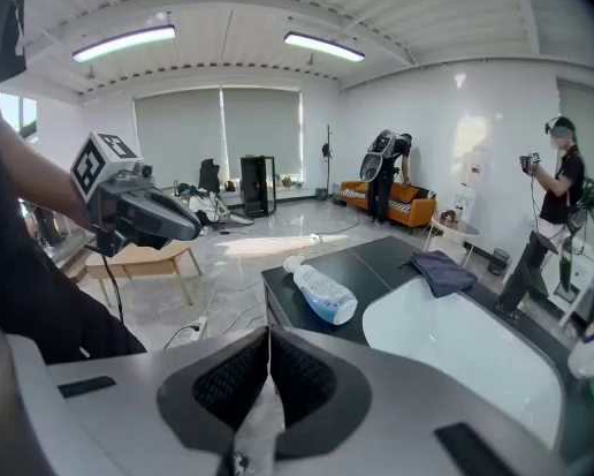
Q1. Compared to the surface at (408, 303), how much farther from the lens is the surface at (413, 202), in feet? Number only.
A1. 6.3

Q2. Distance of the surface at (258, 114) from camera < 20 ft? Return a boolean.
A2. True

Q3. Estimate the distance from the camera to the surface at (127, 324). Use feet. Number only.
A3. 2.7

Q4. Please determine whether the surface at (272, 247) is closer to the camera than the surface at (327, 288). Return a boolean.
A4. False

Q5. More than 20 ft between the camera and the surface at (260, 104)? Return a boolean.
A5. False

